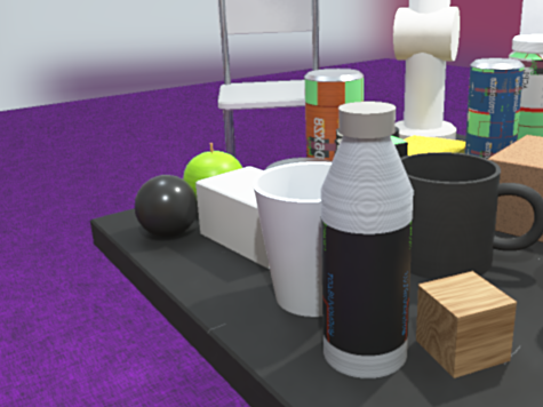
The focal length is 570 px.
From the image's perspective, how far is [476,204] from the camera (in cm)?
40.5

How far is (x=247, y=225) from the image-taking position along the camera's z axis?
46.4 cm

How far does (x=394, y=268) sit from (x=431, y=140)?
0.40 m

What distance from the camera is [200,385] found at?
51.53 inches

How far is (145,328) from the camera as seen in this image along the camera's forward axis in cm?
153.8

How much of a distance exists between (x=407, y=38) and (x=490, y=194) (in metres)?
0.33

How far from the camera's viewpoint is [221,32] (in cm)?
231.3

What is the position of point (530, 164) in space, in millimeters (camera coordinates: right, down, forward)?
(219, -33, 468)

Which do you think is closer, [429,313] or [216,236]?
[429,313]

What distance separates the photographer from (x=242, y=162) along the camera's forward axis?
289.8 centimetres

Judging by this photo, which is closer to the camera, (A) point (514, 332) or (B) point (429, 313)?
(B) point (429, 313)

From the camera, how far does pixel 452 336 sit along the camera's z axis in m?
0.32

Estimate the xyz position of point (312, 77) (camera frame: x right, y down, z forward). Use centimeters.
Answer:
(4.5, -13.7, 60.8)

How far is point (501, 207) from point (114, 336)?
4.051 feet

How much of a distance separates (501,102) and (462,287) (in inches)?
11.72

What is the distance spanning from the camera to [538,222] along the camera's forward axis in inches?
16.32
